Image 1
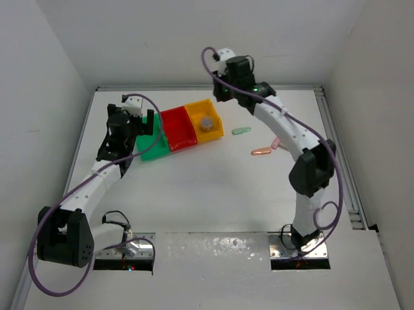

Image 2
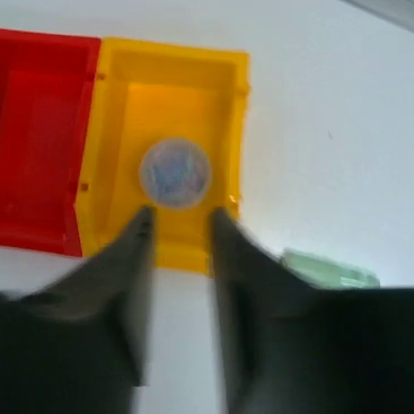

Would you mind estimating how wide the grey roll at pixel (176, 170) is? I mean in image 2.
57mm
